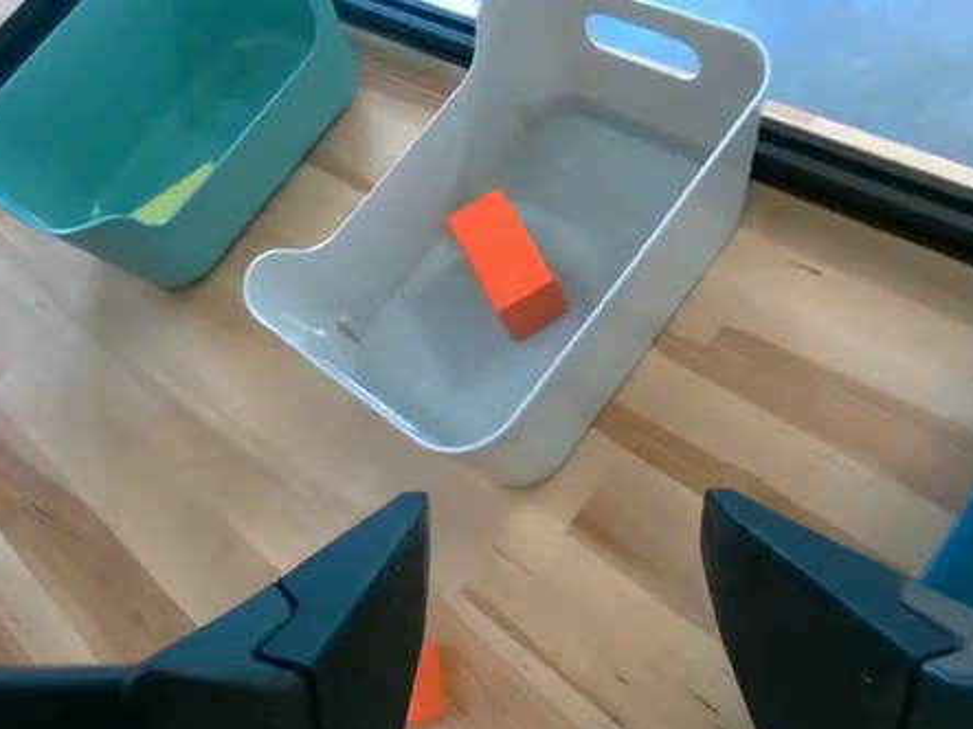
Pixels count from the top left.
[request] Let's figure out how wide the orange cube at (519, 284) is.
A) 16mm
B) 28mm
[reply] B) 28mm
